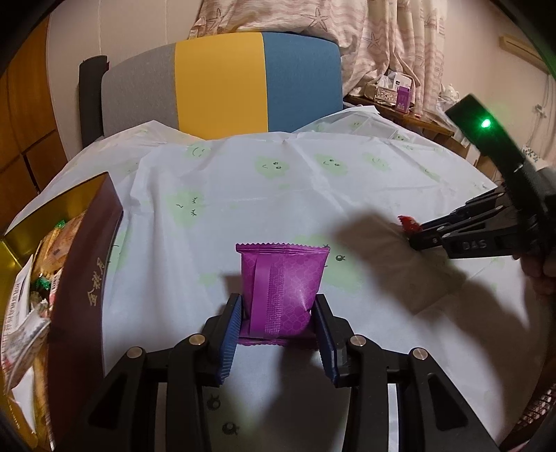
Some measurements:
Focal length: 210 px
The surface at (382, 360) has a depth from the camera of 2.4 in.
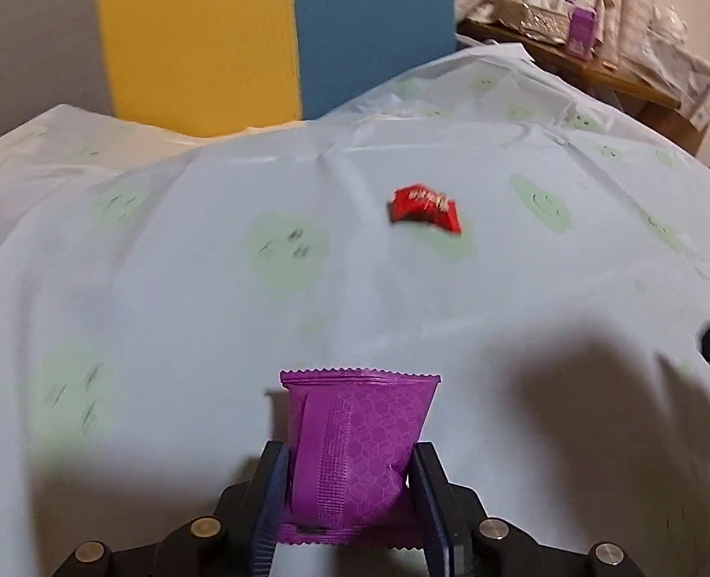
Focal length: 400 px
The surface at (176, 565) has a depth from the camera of 2.1 in.
